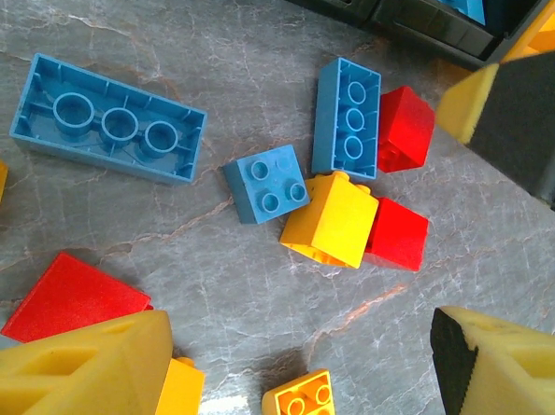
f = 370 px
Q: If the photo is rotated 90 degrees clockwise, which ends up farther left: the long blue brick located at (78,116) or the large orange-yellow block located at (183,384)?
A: the large orange-yellow block
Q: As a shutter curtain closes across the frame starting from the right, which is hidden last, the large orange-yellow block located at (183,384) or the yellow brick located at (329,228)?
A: the large orange-yellow block
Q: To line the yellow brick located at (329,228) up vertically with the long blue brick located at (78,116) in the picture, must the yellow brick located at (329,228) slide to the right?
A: no
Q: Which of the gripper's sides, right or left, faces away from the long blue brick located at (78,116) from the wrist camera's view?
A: right
